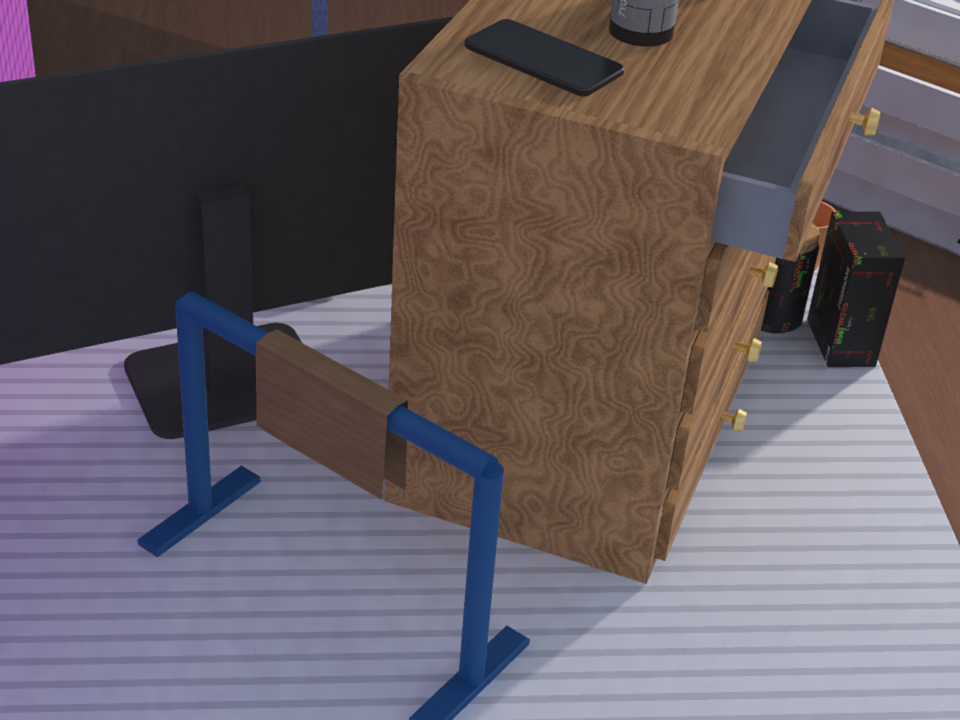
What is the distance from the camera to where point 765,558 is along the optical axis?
5.871ft

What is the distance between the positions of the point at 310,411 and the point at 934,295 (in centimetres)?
236.4

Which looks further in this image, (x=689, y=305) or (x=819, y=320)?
(x=819, y=320)

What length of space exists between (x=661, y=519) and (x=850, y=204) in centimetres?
227.8

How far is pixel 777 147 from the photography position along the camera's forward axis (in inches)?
64.73

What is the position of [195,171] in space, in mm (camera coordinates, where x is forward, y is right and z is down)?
(1778, -314, -208)

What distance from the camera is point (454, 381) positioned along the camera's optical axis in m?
1.69

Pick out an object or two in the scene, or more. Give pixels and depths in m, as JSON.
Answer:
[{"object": "phone", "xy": [544, 57], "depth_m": 1.534}]

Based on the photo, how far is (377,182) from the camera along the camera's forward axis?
1.89 metres

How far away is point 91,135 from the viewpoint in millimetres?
1699

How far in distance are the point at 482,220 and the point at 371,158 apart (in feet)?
1.15

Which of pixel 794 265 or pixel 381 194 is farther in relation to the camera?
pixel 794 265

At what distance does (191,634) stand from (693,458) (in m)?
0.57

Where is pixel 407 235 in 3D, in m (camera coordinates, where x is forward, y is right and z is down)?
(1.599, -0.072, -0.123)

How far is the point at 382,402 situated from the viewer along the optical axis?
1.49m

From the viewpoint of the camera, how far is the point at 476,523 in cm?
147.1

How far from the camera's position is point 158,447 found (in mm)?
1873

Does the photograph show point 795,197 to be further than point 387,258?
No
